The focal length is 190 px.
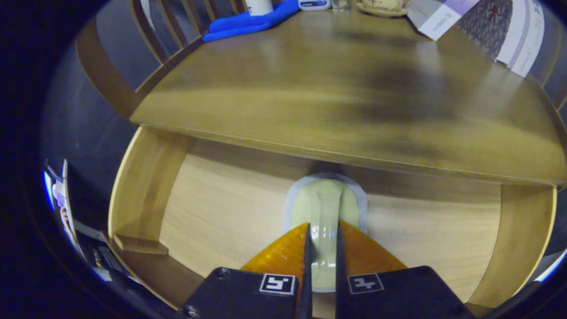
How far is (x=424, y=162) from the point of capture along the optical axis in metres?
0.079

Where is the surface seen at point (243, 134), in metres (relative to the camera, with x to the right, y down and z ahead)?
(-0.026, -0.018, 0.121)

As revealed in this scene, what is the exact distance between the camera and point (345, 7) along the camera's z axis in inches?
8.14

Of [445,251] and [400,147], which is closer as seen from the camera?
[400,147]

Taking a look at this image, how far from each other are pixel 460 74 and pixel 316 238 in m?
0.204

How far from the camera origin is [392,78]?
0.358 ft

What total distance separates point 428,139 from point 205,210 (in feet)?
0.861

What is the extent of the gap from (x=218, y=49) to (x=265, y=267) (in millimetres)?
279

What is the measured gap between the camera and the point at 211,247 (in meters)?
0.213

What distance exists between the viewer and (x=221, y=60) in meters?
0.187

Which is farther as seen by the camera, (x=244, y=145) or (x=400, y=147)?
(x=244, y=145)

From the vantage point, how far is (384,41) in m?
0.137

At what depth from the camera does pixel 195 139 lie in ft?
0.972

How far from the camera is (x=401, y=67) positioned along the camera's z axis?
113 millimetres

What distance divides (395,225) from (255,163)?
0.611ft

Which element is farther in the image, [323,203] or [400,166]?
[323,203]

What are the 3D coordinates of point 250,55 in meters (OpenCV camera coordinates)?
(-0.042, -0.126, 0.175)
